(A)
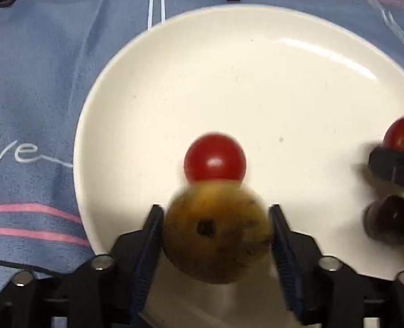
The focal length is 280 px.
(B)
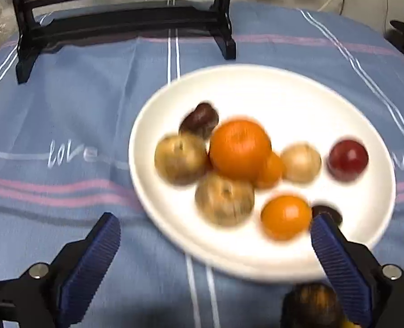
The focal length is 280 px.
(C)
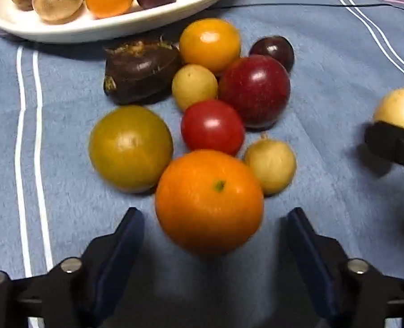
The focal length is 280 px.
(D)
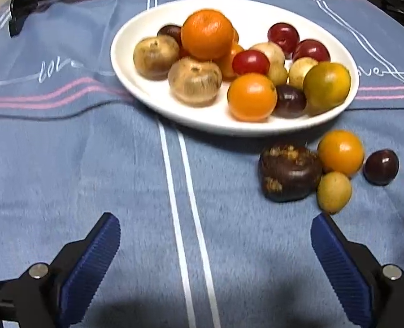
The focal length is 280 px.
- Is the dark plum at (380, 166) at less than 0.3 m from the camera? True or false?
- True
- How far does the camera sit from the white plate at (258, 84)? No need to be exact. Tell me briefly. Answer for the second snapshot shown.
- 0.32 m, roughly.
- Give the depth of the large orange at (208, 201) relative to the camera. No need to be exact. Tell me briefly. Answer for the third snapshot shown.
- Estimated at 0.10 m.
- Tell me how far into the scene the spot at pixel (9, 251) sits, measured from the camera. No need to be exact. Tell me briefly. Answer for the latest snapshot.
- Estimated at 0.15 m.
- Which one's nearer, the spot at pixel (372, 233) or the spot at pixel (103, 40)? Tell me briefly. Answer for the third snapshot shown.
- Looks like the spot at pixel (372, 233).
